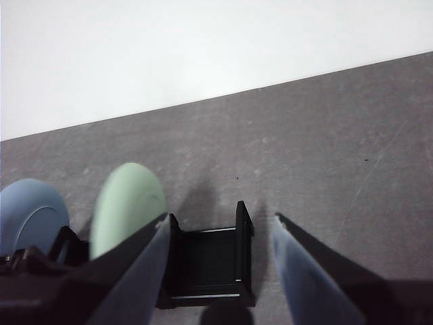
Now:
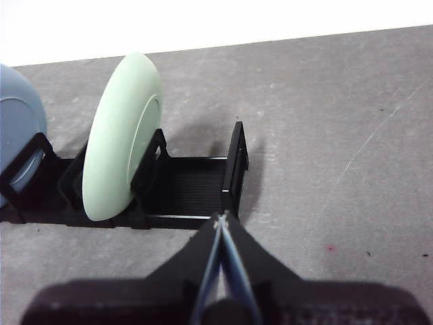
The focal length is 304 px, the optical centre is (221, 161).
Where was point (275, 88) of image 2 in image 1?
[268, 142]
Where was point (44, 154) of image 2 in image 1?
[69, 242]
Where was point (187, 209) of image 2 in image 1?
[206, 284]
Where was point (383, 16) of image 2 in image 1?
[358, 55]
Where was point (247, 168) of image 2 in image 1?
[253, 234]
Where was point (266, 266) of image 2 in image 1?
on the gripper
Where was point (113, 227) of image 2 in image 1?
hidden
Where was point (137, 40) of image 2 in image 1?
[133, 102]
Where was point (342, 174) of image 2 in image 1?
[338, 234]
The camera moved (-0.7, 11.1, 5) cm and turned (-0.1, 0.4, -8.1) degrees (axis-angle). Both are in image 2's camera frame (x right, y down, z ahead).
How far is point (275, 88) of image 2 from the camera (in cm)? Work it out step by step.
Same point in image 1: (268, 142)
Lens distortion: small
Without the rotation = (268, 142) rotated by (0.1, -0.4, 8.1) degrees = (268, 148)
Parallax in y = 148 - 88 = 60 px
Pixels from centre = 148 - 161 = -13 px
Depth = (focal length * move down - pixels from centre * move ahead) / parallax = (304 * 11.1 - (-13) * 5) / 60 = (3374.4 - (-65)) / 60 = 3439.4 / 60 = 57.3 cm
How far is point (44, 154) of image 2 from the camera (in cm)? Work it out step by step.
Same point in image 1: (69, 242)
Lens distortion: small
Without the rotation = (69, 242) rotated by (0.1, -0.4, 8.1) degrees = (56, 219)
Parallax in y = 219 - 154 = 65 px
Pixels from centre = 219 - 161 = 58 px
Depth = (focal length * move down - pixels from centre * move ahead) / parallax = (304 * 11.1 - 58 * 5) / 65 = (3374.4 - 290) / 65 = 3084.4 / 65 = 47.5 cm
